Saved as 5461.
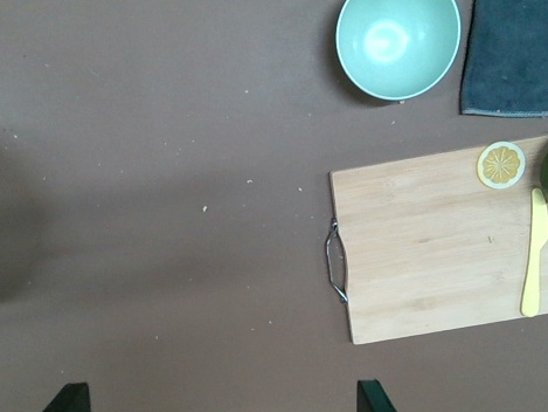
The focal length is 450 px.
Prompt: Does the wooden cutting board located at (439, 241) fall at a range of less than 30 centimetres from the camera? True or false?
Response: False.

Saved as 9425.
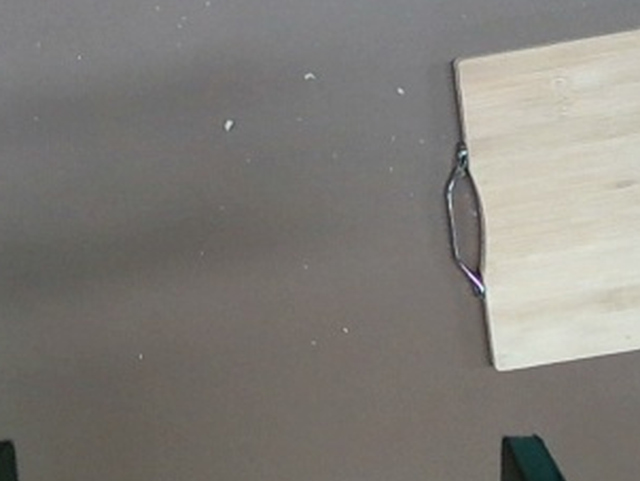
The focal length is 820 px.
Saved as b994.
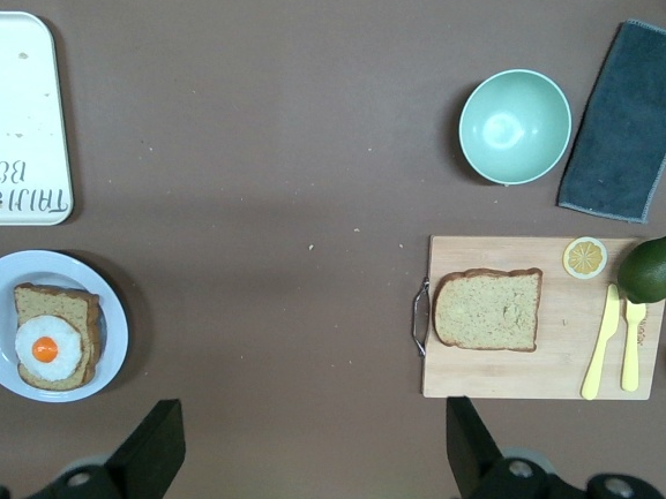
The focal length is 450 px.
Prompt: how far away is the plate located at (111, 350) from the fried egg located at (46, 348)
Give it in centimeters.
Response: Around 7.8 centimetres.

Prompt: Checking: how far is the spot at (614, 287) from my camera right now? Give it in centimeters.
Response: Around 59.8 centimetres.

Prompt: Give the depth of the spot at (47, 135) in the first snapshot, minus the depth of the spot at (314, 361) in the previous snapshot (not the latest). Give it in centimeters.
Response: -9.1 centimetres.

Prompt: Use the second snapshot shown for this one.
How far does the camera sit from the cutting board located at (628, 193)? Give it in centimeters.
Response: Around 58.1 centimetres.

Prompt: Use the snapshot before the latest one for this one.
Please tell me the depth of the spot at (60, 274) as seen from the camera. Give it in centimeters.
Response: Around 61.1 centimetres.

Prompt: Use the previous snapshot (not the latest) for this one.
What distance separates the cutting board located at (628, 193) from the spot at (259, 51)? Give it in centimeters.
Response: Around 27.9 centimetres.

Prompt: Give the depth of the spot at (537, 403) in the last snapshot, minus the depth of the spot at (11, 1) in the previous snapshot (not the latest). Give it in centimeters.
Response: 10.6 centimetres.

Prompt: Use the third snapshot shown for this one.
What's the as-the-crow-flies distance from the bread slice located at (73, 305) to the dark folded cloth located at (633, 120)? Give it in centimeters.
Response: Around 76.9 centimetres.

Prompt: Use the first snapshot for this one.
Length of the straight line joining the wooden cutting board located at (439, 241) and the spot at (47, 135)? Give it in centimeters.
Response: Around 50.9 centimetres.

